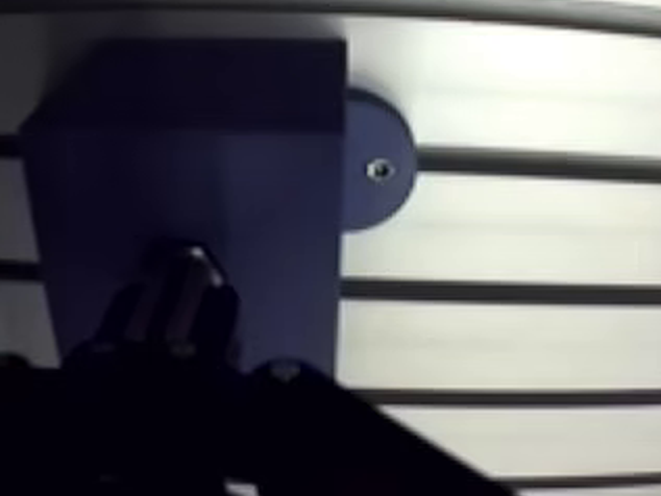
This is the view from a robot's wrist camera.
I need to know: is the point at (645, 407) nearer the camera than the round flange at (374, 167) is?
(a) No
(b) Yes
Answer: (a) No
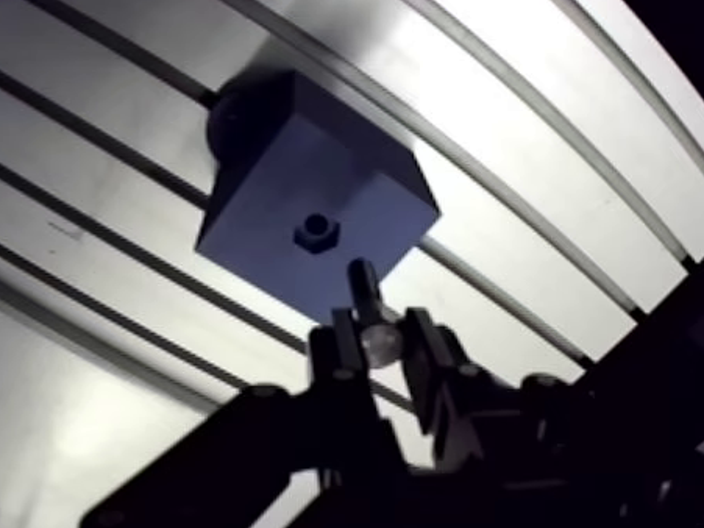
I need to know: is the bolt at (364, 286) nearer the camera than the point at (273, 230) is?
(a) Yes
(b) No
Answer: (a) Yes
